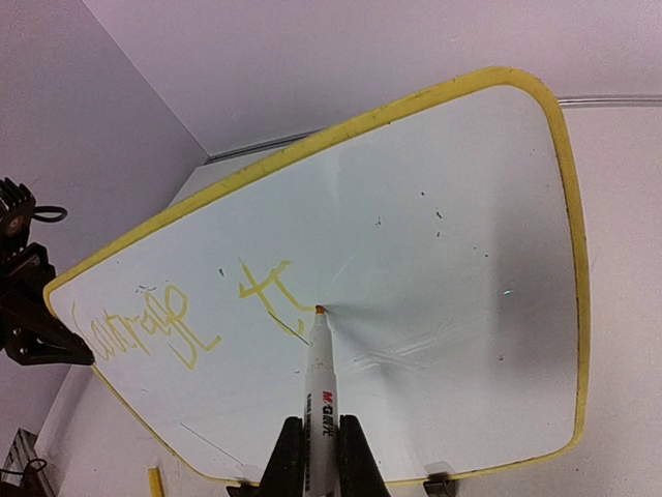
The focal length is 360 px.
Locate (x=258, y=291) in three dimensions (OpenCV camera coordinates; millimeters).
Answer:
(-27, 17, 145)

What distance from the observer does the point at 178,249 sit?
0.475 ft

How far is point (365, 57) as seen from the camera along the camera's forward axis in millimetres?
493

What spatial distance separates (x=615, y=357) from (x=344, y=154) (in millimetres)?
242

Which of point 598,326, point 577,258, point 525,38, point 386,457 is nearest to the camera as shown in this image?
point 577,258

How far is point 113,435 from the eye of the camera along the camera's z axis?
1.232 ft

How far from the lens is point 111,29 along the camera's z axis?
579mm

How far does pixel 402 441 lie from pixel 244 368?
0.09 m

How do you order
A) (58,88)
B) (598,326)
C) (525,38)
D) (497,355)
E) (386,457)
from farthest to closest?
1. (58,88)
2. (525,38)
3. (598,326)
4. (386,457)
5. (497,355)

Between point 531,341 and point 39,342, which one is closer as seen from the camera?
point 531,341

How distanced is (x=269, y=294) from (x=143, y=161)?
70.8 centimetres

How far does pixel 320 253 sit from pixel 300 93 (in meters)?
0.55

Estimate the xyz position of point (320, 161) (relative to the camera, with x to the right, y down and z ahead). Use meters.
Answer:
(-0.001, -0.029, 0.115)

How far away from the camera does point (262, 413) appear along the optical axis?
186mm

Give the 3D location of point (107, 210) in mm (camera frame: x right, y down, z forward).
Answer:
(-445, -81, 640)

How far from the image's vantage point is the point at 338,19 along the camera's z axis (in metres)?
0.45

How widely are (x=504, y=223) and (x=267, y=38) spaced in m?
0.55

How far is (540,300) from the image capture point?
0.12 m

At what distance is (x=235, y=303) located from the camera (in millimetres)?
151

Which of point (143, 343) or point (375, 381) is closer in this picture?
point (375, 381)

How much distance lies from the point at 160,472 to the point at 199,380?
0.766 ft

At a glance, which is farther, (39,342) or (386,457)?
(39,342)

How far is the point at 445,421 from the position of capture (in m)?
0.16
